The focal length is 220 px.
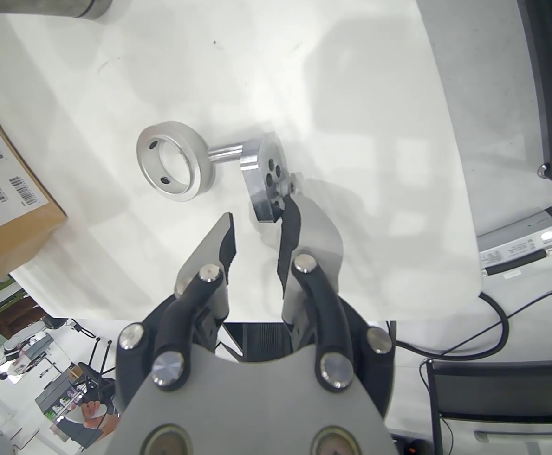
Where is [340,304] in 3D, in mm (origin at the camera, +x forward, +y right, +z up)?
(78, 22, -27)

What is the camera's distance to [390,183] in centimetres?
10.9

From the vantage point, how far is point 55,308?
21.09 inches

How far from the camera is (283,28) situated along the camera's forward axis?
0.086 meters

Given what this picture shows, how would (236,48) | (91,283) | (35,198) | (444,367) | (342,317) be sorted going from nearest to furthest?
(342,317)
(236,48)
(35,198)
(91,283)
(444,367)

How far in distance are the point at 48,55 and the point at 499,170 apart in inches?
33.92

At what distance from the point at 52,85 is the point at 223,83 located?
0.492ft

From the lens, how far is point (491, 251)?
0.628 meters

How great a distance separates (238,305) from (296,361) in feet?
0.531

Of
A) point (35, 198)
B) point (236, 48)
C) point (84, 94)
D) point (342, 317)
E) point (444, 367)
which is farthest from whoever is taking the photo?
point (444, 367)

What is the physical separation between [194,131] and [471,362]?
4.228 feet

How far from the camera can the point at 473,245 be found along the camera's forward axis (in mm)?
113

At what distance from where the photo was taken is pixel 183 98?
0.384ft

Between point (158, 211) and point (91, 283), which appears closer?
point (158, 211)

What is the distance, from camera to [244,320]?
0.227 m

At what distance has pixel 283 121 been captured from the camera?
0.108m

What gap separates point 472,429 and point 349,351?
154.3 cm

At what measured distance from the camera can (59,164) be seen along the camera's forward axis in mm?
189

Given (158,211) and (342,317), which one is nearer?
(342,317)

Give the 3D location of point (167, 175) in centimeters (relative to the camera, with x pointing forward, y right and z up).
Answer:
(15.1, -7.8, 3.7)

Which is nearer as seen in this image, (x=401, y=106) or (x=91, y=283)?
(x=401, y=106)

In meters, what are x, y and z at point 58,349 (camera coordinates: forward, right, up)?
(3.321, -3.633, -2.077)

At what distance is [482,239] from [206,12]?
87.1cm
